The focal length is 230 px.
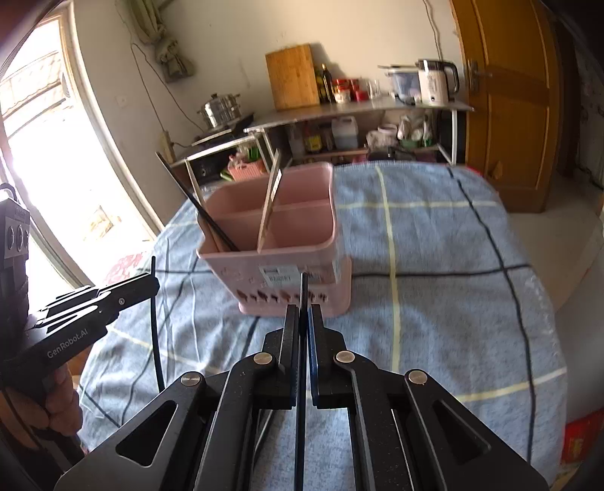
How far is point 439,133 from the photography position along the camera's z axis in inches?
45.04

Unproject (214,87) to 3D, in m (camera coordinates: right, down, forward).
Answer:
(-0.637, -1.237, 1.312)

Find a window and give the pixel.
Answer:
[38,132]

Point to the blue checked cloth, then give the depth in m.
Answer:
[453, 283], 0.239 m

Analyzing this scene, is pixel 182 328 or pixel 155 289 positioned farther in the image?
pixel 182 328

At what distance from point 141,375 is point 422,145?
1634mm

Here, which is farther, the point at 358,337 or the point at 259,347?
the point at 259,347

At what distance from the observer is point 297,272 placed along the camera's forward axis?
221mm

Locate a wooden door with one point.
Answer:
[502, 94]

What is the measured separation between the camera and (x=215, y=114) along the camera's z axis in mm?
1184

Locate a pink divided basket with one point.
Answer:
(341, 279)

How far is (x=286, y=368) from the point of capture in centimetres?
7.5

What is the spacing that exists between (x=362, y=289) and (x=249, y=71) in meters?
1.67

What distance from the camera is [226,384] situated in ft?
0.20

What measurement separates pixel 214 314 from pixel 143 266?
0.954 ft

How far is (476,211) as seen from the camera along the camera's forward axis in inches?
12.14

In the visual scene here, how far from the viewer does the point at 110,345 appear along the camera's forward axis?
1.010ft

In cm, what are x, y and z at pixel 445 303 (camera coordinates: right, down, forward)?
(16.6, 5.7, 22.5)

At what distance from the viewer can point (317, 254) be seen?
19.8 centimetres

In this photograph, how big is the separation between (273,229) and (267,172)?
116.6cm

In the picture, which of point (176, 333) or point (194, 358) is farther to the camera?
point (176, 333)
